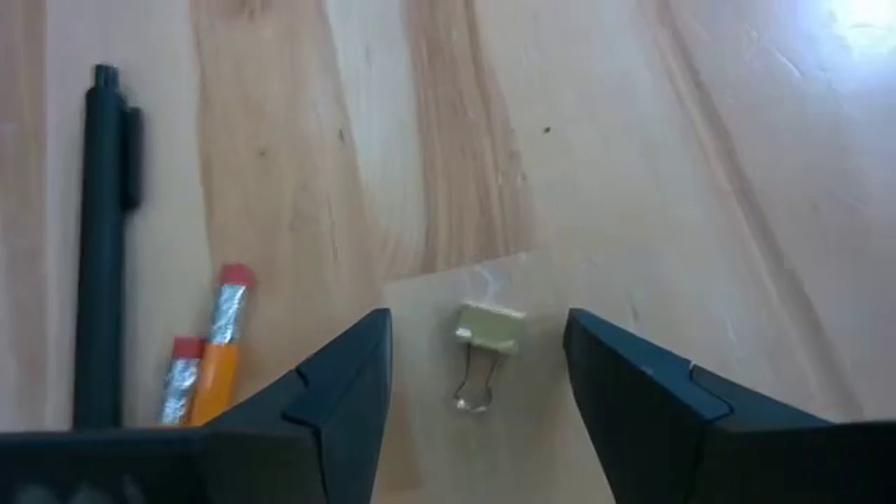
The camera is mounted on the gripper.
Prompt: How should the TCP move, along its own three axes, to reach the orange pencil at (213, 399)?
Response: 65 mm left, 14 mm down, 9 mm back

